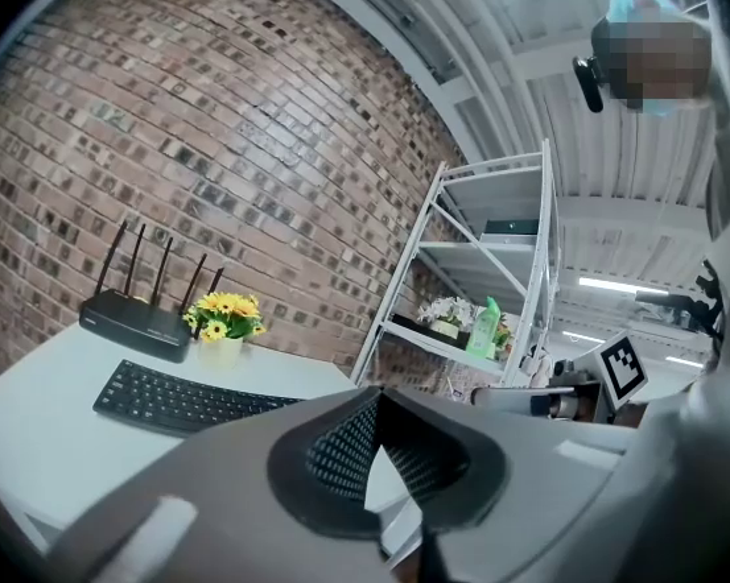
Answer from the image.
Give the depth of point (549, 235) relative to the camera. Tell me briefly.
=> 0.860 metres or so.
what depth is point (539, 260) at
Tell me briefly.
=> Close to 0.485 metres.
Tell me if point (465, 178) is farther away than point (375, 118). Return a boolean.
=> true
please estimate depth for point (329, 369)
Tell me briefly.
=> Estimated at 0.749 metres.
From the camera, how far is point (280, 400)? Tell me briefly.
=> 0.367 metres or so.
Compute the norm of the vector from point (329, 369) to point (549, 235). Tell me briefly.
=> I get 1.361 metres.
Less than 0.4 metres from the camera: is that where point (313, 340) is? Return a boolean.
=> false
